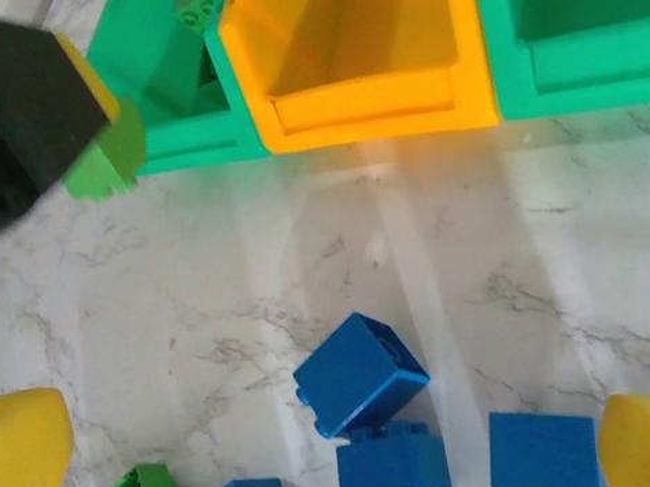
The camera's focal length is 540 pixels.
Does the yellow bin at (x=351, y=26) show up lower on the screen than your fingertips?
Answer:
no
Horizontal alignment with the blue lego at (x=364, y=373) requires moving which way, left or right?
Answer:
right
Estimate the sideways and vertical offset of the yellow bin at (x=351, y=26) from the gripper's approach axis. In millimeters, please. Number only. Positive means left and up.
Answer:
-8, 39
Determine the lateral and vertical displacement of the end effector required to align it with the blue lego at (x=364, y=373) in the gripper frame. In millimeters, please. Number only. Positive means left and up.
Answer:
-11, -71
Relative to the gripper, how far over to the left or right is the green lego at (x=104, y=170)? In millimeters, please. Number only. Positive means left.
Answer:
92
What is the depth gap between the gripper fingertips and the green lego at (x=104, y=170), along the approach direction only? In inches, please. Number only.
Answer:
5.2
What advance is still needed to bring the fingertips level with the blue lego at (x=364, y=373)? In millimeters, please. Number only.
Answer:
93
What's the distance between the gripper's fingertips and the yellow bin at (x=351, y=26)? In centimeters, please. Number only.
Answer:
26.9
